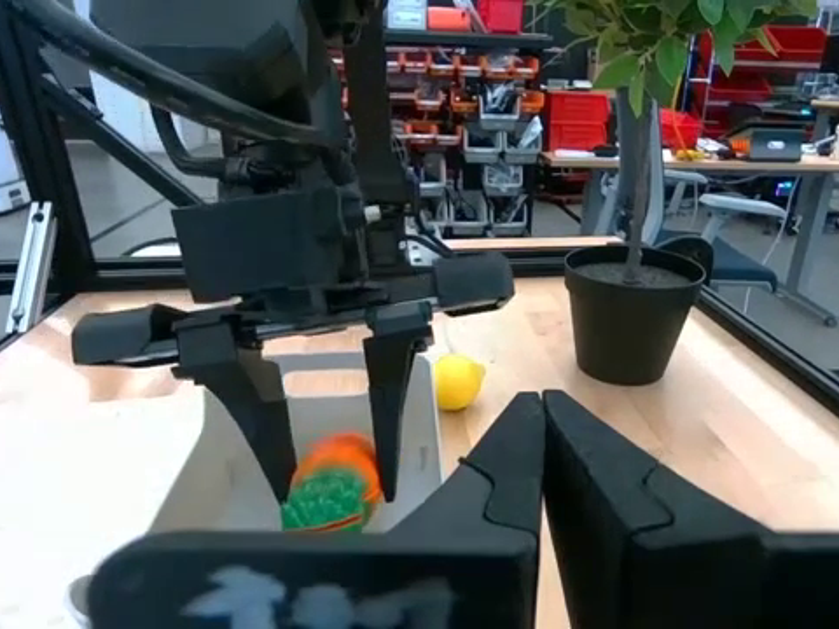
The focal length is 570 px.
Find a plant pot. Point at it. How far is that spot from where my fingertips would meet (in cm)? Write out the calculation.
Where the fingertips would meet: pixel (538, 414), depth ≈ 10.9 cm
Plant pot: pixel (626, 317), depth ≈ 45.6 cm
Ahead = object depth − fingertip depth = 45.6 − 10.9 = 34.7 cm
Right of the fingertips ≈ 10.5 cm
Down from the fingertips ≈ -1.9 cm
Straight-line distance = √(ahead² + right² + down²) = √(34.7² + 10.5² + (-1.9)²) = 36.3 cm
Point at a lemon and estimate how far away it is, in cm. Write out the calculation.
Location: (458, 373)
Opposite edges: (459, 355), (459, 409)
Span in pixels = 409 − 355 = 54 px
Real span ≈ 4.2 cm
Distance from the camera = focal length × real span / span in pixels = 570 × 4.2 / 54 = 44.3 cm
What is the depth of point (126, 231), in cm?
325.3
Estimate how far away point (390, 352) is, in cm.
23.7
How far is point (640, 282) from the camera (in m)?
0.492
